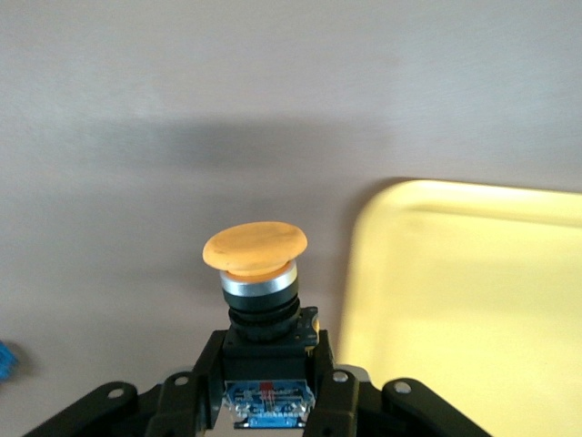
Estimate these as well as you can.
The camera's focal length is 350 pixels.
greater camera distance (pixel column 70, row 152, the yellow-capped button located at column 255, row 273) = pixel column 70, row 152
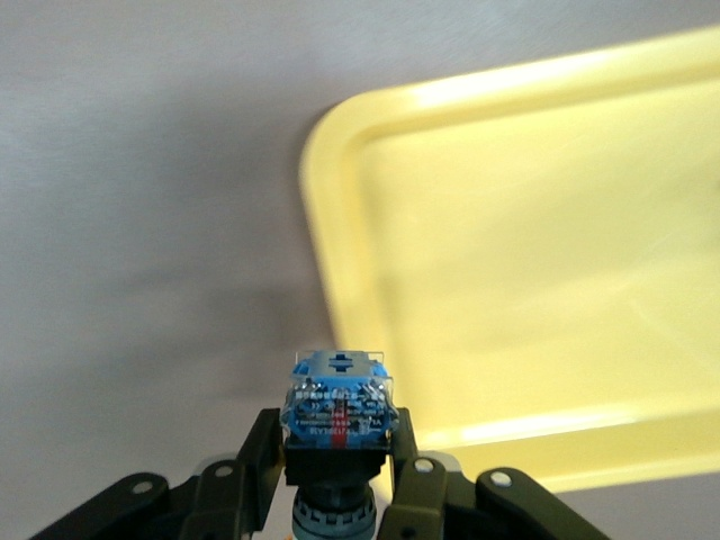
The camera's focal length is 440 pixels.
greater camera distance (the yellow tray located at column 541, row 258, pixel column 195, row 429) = pixel column 195, row 429
